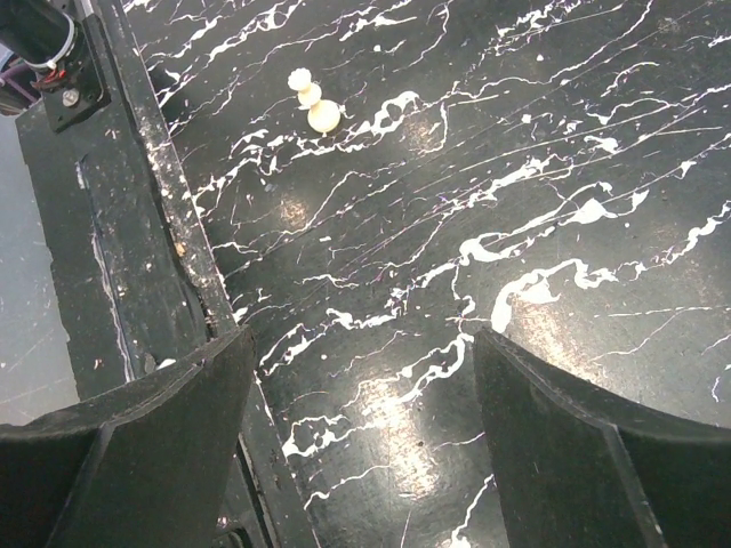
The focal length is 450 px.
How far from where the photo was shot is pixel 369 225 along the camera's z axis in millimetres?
327

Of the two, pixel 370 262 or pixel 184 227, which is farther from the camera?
pixel 184 227

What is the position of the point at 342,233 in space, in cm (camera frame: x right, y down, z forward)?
(-1.8, -3.3, 33.2)

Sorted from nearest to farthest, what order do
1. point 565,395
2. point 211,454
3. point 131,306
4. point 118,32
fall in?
point 565,395 → point 211,454 → point 131,306 → point 118,32

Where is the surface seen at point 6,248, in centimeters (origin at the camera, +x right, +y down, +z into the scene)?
(-35.2, -3.0, 43.3)

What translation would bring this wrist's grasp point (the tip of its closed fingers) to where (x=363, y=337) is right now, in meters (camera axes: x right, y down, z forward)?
(0.000, 0.021, 0.160)

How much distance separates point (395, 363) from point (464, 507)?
0.095 meters

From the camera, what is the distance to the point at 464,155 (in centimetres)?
31.8

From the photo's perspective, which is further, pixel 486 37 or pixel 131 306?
pixel 131 306

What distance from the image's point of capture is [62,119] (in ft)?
1.464

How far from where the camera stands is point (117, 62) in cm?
45.3

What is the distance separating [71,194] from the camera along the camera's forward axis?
1.392 ft

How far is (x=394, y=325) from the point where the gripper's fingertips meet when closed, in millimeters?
157

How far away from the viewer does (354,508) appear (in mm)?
285

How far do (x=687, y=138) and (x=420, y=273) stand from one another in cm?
18.7

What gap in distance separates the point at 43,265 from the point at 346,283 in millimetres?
301

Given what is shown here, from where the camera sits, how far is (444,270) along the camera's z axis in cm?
30.3

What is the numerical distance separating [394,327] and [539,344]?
9.3 centimetres

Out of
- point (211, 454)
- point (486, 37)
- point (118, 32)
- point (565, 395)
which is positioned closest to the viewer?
point (565, 395)

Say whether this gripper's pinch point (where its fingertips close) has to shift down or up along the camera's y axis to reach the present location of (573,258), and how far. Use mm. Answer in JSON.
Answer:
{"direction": "up", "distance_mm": 32}

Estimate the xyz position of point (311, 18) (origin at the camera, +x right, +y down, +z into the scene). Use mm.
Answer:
(-48, -227, 388)

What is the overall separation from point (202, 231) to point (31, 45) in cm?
27.4

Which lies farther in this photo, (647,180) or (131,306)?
(131,306)

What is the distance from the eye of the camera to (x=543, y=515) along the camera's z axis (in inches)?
3.56

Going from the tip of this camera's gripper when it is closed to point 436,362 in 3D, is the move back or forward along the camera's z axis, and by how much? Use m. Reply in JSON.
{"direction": "forward", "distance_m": 0.142}

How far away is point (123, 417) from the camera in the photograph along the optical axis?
0.075 metres

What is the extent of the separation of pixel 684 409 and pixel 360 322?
19.7 centimetres
